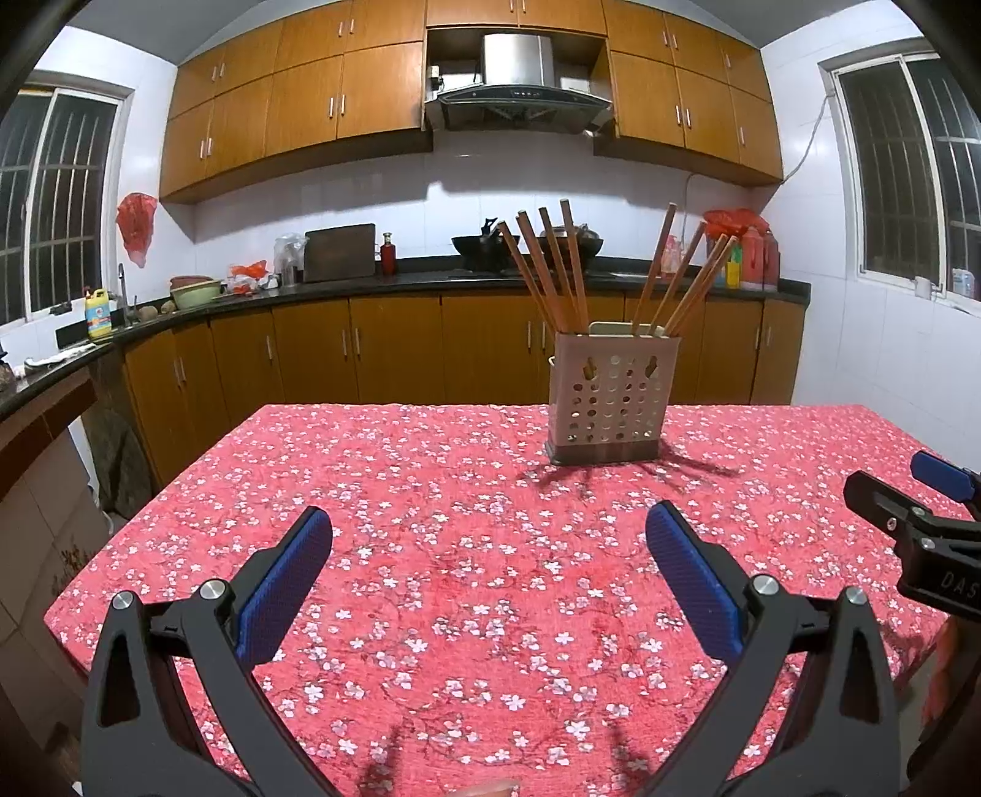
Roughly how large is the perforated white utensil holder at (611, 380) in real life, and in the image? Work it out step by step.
Physical size ≈ 15.5 cm
Opposite edges: (610, 462), (616, 322)
Size in the image = sqrt((616 - 610)^2 + (462 - 322)^2) = 140 px
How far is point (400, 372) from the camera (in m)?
1.53
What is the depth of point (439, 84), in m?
1.51
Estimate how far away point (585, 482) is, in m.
0.36
